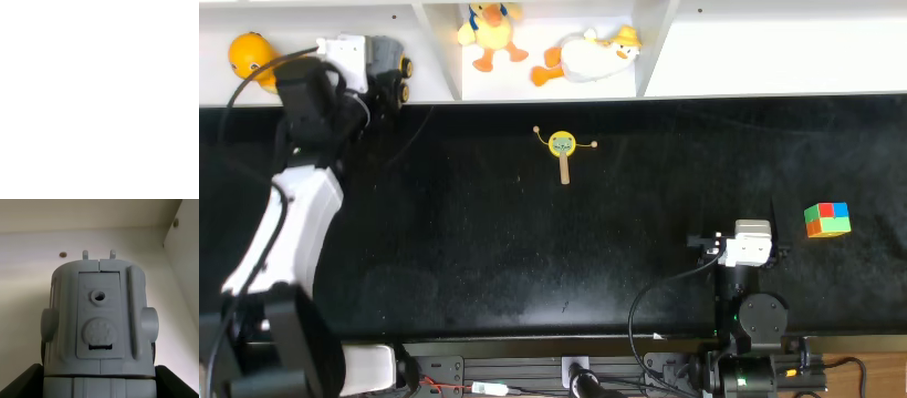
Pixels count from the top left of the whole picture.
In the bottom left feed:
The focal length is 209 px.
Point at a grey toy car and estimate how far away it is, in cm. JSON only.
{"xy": [97, 321], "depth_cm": 7.9}
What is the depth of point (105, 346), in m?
0.077
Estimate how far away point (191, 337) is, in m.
0.170
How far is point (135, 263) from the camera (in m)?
0.206
